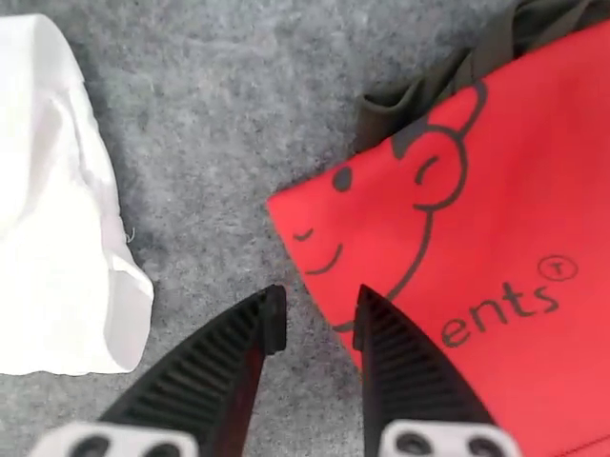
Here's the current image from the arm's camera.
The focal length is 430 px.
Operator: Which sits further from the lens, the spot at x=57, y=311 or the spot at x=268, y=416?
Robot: spot at x=268, y=416
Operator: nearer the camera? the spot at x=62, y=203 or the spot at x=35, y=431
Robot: spot at x=62, y=203
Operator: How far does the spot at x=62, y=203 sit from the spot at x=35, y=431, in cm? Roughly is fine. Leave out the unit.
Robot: 13
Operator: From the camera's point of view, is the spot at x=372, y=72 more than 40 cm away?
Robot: No
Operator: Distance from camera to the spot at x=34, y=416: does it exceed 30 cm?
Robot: No
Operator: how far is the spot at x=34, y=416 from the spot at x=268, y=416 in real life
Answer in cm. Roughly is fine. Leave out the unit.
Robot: 11
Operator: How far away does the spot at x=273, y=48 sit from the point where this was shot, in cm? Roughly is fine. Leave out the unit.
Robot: 16
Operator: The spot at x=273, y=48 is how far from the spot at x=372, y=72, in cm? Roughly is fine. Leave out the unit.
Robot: 4
